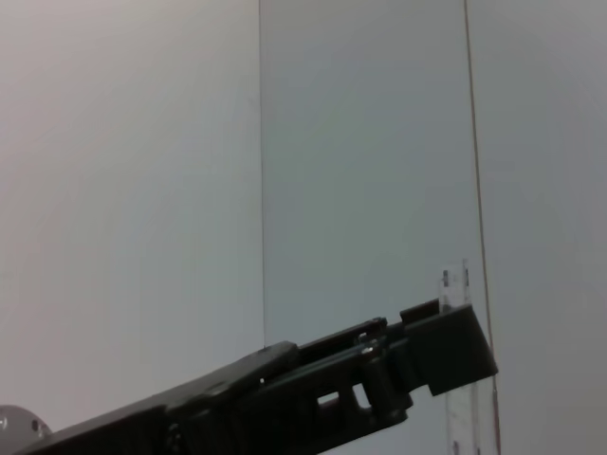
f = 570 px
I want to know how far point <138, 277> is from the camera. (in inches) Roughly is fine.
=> 29 in.
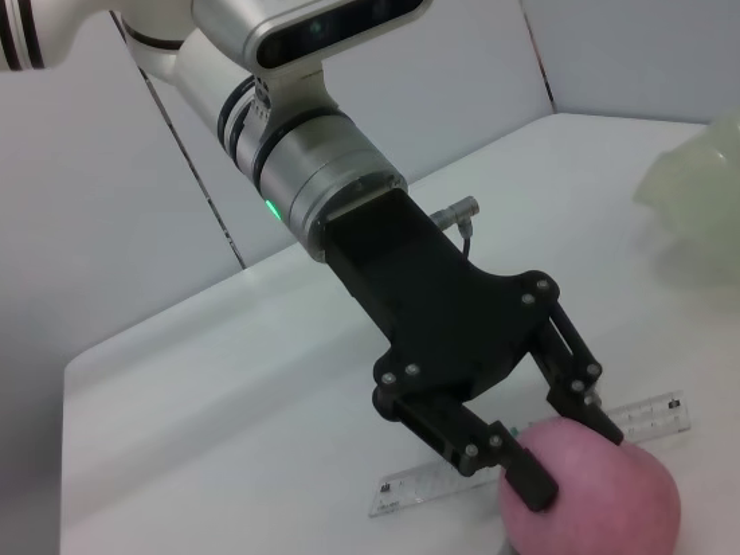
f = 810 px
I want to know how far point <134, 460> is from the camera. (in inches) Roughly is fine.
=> 22 in.
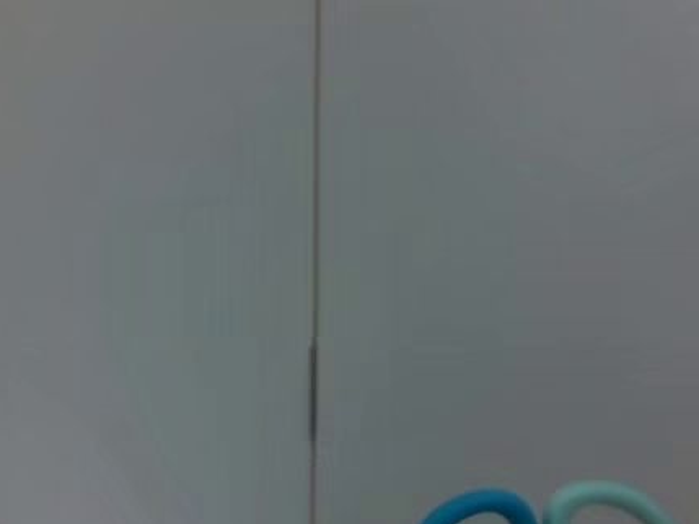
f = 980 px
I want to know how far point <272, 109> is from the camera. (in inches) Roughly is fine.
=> 20 in.
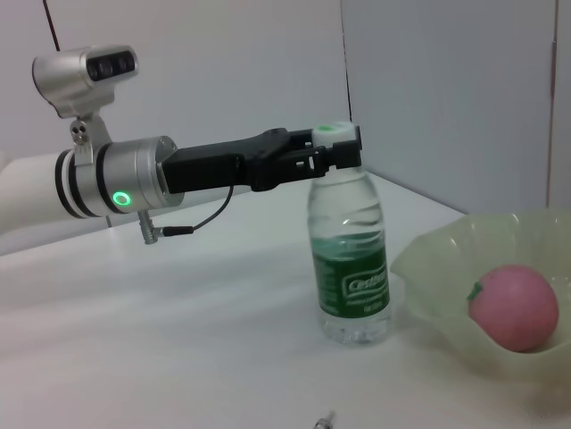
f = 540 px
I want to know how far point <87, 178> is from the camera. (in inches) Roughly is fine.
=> 17 in.
